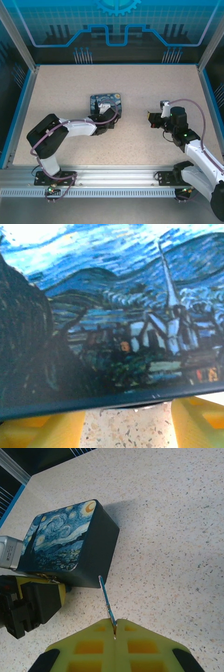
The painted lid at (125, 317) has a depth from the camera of 2.0 inches.
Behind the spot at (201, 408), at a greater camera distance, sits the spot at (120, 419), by 1.7 inches.
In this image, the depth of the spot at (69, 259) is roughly 2.1 inches.
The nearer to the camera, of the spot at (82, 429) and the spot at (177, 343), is the spot at (177, 343).
